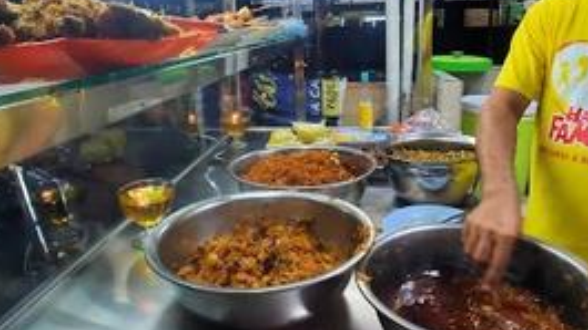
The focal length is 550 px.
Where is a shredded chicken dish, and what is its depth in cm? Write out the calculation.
Location: (260, 255)
Edges: (178, 269), (349, 251)
Size in pixels = √((349 - 178)² + (269 - 251)²) = 172 px
Physical size ≈ 27.5 cm
Depth = focal length × physical size / size in pixels = 550 × 27.5 / 172 = 87.9 cm
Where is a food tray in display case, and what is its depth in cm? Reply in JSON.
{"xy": [80, 56], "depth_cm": 65.0}
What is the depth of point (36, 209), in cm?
109.0
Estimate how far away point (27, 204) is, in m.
1.082
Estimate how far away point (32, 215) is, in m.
1.084
